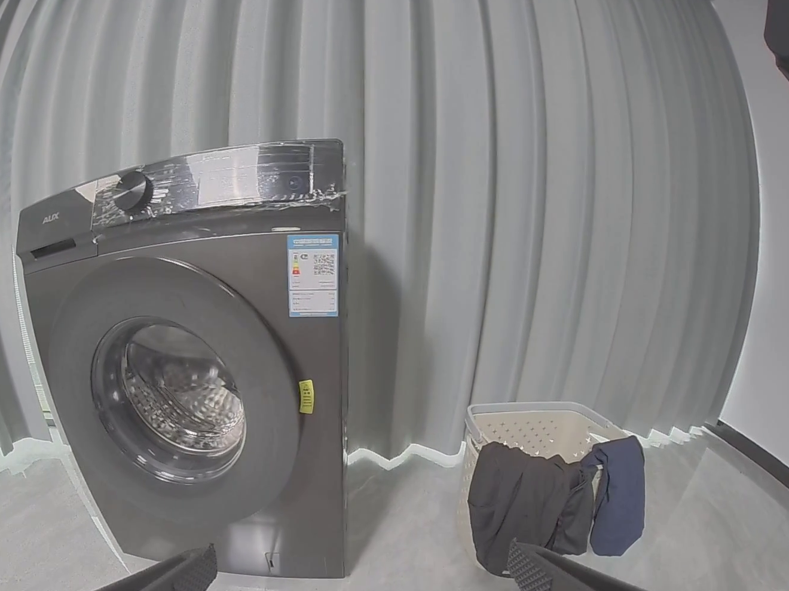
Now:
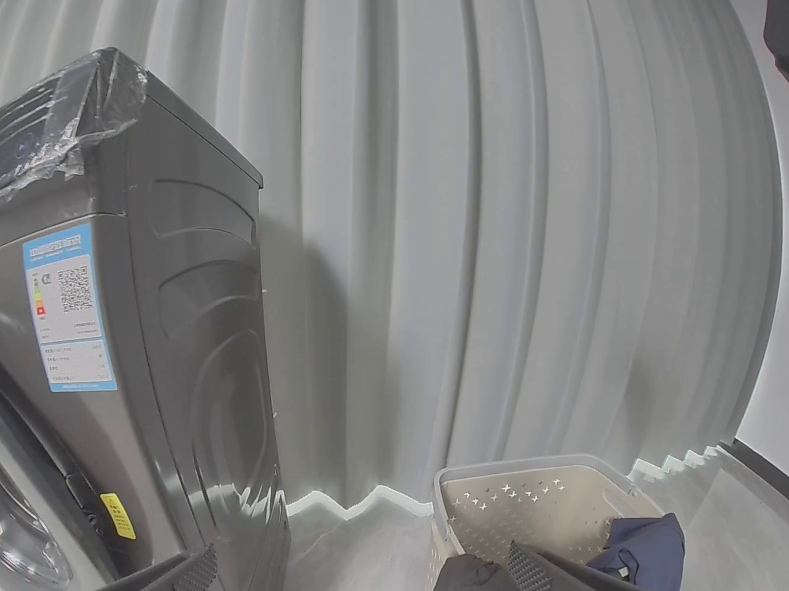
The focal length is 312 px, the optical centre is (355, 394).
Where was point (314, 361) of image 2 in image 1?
[369, 338]
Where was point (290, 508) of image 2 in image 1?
[346, 457]
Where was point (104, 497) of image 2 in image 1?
[303, 384]
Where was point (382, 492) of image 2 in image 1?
[415, 449]
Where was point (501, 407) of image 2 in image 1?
[509, 376]
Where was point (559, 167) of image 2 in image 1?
[553, 194]
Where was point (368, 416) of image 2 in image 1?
[409, 381]
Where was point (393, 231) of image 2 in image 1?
[430, 243]
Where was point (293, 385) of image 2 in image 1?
[353, 356]
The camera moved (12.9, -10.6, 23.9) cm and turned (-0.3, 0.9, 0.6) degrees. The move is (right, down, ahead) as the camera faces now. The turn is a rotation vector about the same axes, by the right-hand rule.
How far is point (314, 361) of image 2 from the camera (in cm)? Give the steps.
In image 1: (369, 338)
Lens distortion: small
Without the rotation = (369, 338) rotated by (0.3, -0.9, -0.6) degrees = (364, 336)
Parallax in x = 364 - 314 = 50 px
Pixels from centre = 364 - 355 = 9 px
Depth = (focal length × move right - pixels from centre × move ahead) / parallax = (312 × 12.9 - 9 × 23.9) / 50 = (4024.8 - 215.1) / 50 = 3809.7 / 50 = 76.2 cm
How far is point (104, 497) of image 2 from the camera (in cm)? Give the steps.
In image 1: (303, 384)
Lens distortion: too large to triangulate
Depth by eye ≈ 21.6 cm
